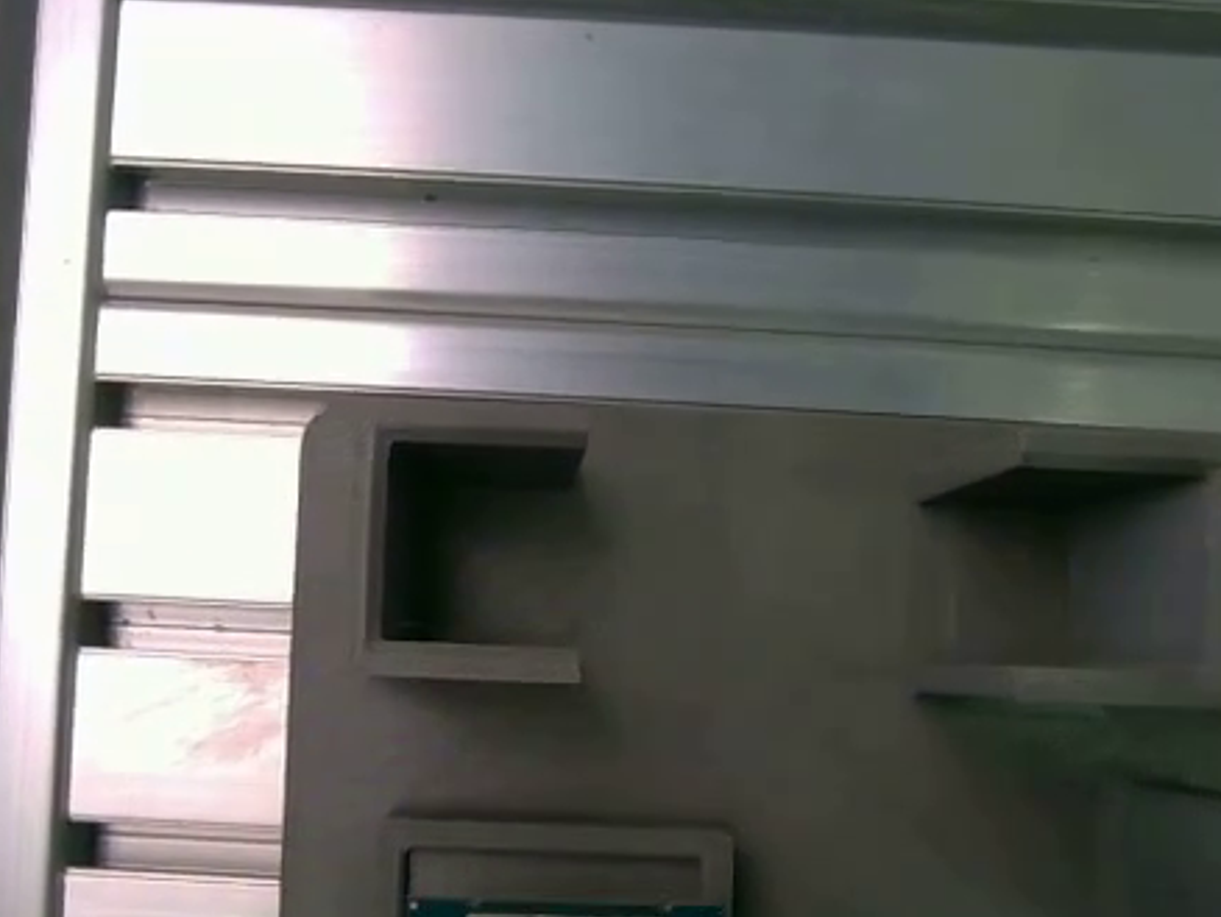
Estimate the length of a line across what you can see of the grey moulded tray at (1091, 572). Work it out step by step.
True size ≈ 3.5 cm
Edges: (1082, 704), (1089, 456)
Size in pixels = √((1089 − 1082)² + (704 − 456)²) = 248 px
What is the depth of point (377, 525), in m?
0.153
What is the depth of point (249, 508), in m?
0.200
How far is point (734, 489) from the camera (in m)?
0.194
